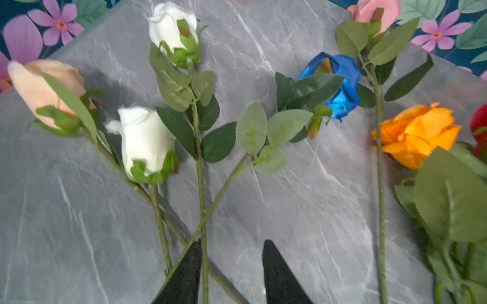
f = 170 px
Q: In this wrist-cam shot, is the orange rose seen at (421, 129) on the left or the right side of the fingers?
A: right
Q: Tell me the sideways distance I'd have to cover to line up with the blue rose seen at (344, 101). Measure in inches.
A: 4.3 inches right
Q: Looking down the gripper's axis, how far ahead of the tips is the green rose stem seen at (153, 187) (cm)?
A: 5.4 centimeters
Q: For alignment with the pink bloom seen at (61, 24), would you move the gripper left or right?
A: left
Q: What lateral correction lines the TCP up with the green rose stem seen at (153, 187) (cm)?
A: 6.5 centimeters left
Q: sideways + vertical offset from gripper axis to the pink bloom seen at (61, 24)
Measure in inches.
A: 9.3 inches left, then 5.3 inches up
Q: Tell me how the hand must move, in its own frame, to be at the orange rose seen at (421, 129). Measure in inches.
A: 7.0 inches right, then 1.4 inches up, then 3.5 inches forward
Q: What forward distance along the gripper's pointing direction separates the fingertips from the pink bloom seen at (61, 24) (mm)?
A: 230 millimeters
